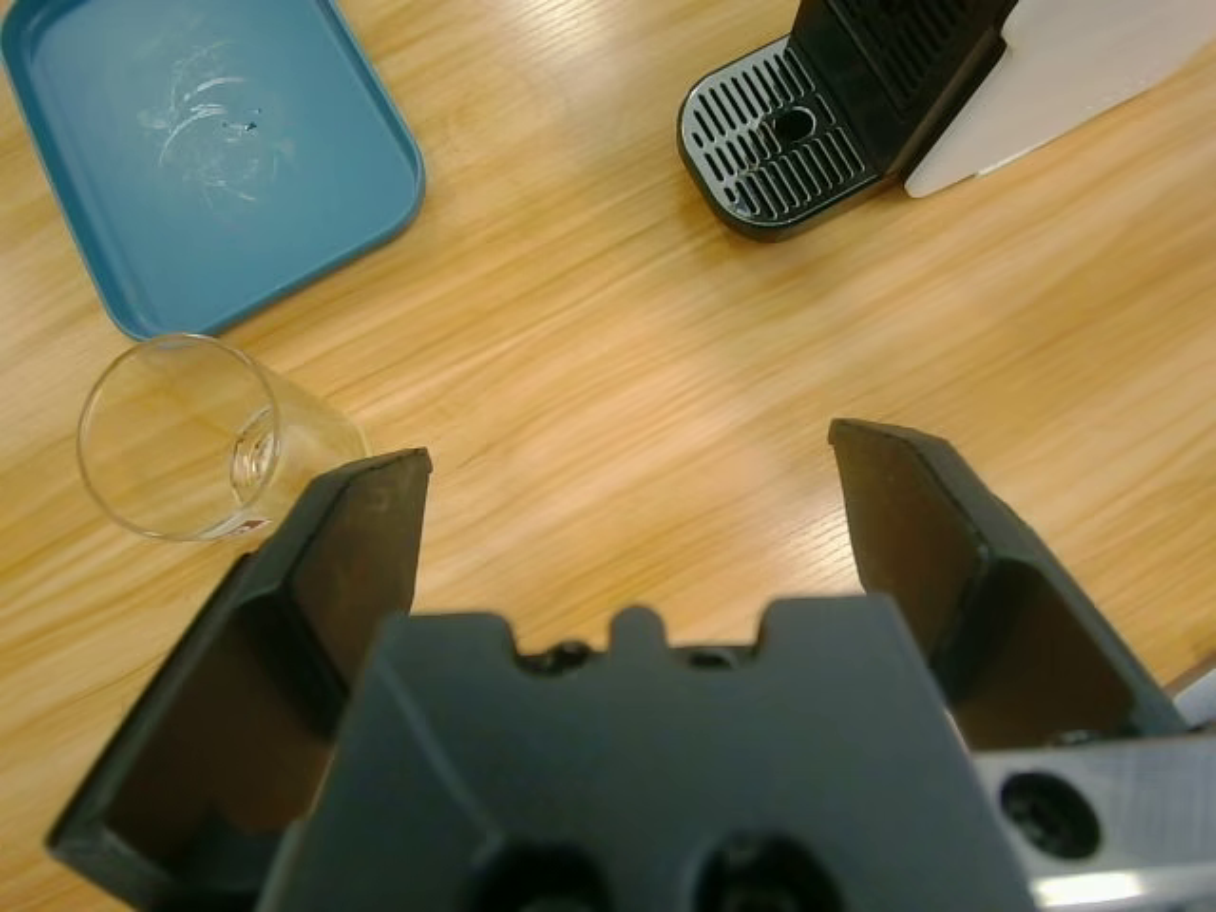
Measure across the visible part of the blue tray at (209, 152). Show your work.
Real span ~ 17.3 cm
Edge pixels: (53, 195), (362, 54)
Span in the image = sqrt((362 - 53)**2 + (195 - 54)**2) = 340 px
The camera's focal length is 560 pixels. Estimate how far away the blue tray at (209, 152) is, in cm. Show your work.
Depth = focal length * real span / span in the image = 560 * 17.3 / 340 = 28.5 cm
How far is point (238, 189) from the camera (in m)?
0.282
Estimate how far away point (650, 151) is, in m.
0.288
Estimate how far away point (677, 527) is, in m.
0.273
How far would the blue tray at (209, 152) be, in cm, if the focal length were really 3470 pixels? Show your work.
Depth = focal length * real span / span in the image = 3470 * 17.3 / 340 = 176.6 cm
